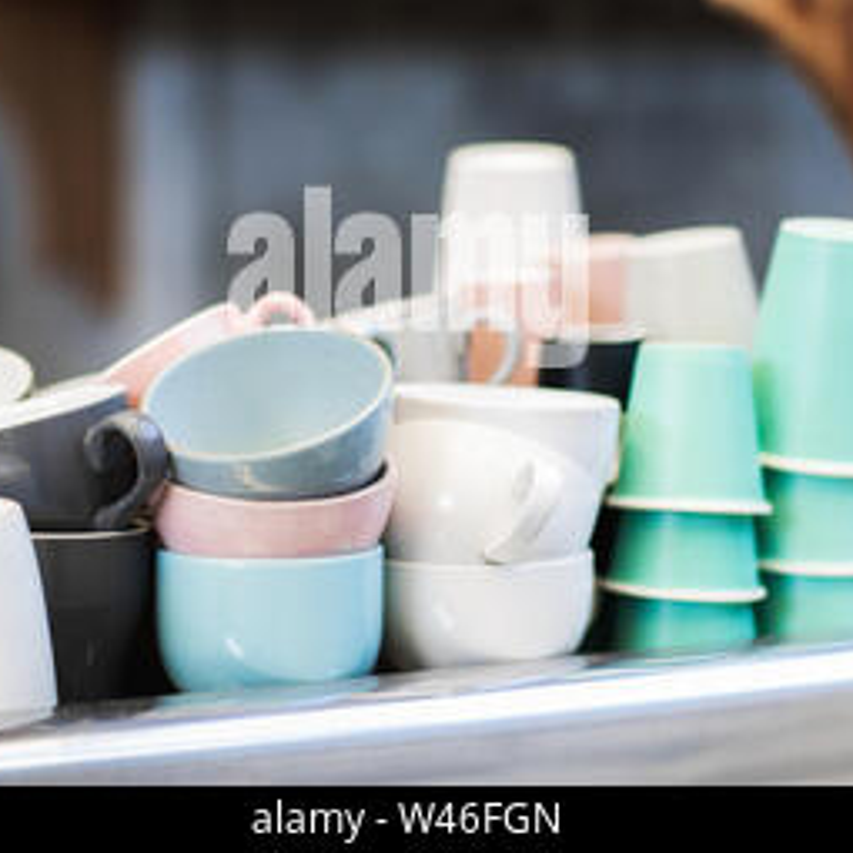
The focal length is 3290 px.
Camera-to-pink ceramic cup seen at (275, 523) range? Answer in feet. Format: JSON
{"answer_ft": 4.1}

